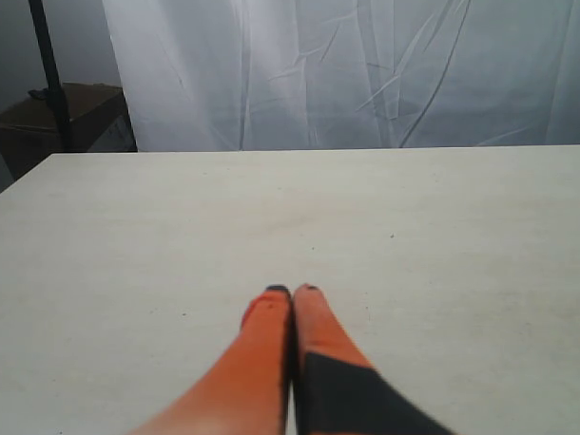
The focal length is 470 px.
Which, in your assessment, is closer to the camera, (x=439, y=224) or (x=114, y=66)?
(x=439, y=224)

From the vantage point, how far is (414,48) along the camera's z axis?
29.43 inches

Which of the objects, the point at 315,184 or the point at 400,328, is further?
the point at 315,184

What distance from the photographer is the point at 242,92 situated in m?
0.783

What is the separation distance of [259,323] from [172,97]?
0.748m

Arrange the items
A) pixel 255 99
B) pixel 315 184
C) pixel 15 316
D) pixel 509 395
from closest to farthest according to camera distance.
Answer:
pixel 509 395 < pixel 15 316 < pixel 315 184 < pixel 255 99

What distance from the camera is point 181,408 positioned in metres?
0.068

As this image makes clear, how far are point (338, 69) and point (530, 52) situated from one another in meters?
0.301

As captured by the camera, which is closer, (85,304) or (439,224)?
(85,304)

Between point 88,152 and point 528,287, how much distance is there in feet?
2.495

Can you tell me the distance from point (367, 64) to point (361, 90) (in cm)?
4.5

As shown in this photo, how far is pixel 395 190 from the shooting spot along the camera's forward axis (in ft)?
1.891

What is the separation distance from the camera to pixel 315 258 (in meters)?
0.460

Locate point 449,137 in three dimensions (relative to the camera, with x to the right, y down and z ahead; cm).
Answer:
(28.1, -14.2, 82.3)

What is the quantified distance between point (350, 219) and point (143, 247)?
0.223 meters

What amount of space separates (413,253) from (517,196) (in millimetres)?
181

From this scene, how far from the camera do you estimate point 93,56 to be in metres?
0.900

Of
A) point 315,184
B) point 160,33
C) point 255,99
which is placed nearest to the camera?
point 315,184

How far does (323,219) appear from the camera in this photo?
0.521m

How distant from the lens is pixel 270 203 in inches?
21.90

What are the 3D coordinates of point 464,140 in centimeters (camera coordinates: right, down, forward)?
(30.7, -13.7, 82.3)

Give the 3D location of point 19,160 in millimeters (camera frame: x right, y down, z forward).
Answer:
(-484, -102, 843)

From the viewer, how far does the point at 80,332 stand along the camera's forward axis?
0.386 metres
